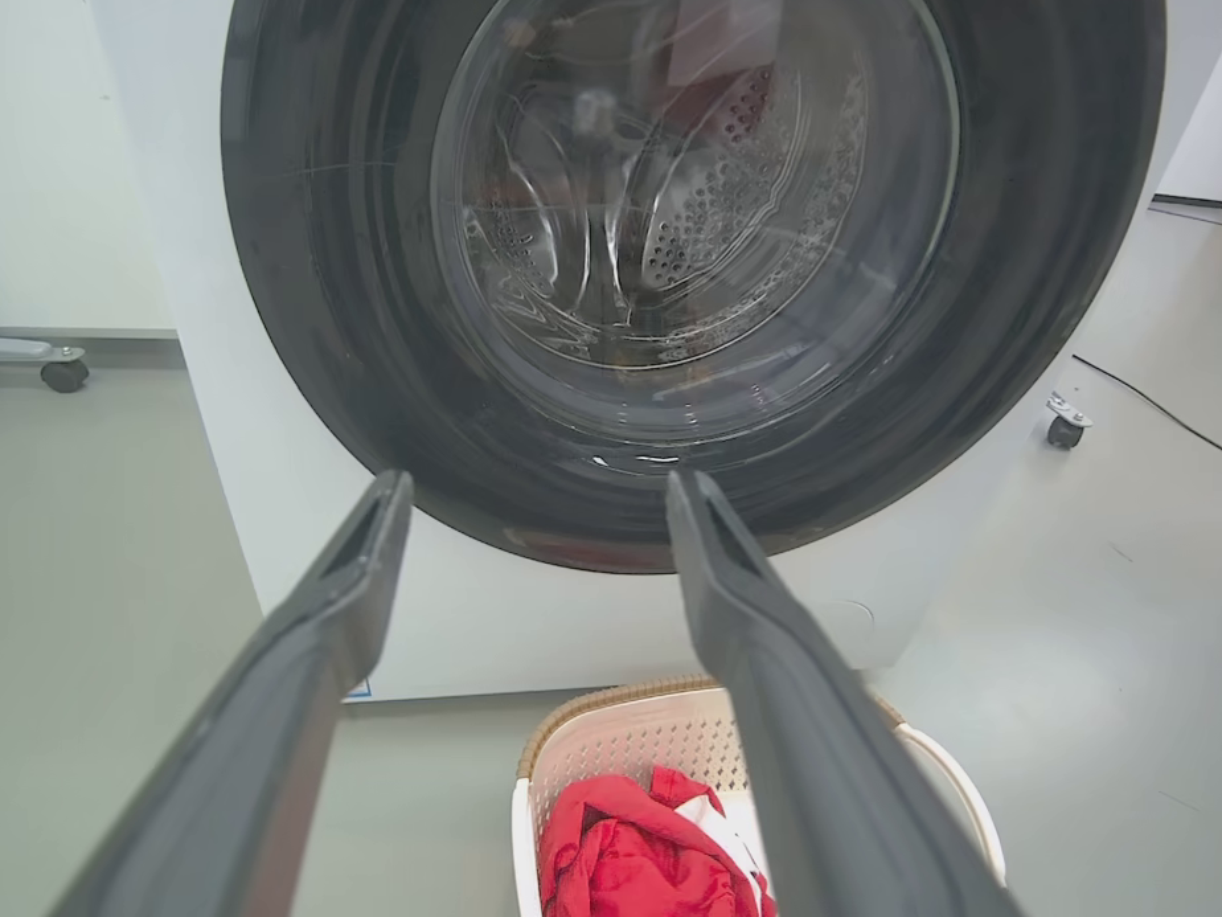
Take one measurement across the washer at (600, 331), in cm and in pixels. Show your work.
True size ≈ 55.5 cm
Opposite edges: (180, 331), (1071, 331)
Size in the image = 1071 - 180 = 891 px
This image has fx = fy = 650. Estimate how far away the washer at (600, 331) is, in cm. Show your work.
Distance from the camera = focal length × true size / size in the image = 650 × 55.5 / 891 = 40.5 cm
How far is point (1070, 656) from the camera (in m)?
0.755
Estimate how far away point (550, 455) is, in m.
0.437
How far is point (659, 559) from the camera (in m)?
0.460
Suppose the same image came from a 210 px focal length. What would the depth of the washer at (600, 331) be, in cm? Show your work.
Distance from the camera = focal length × true size / size in the image = 210 × 55.5 / 891 = 13.1 cm
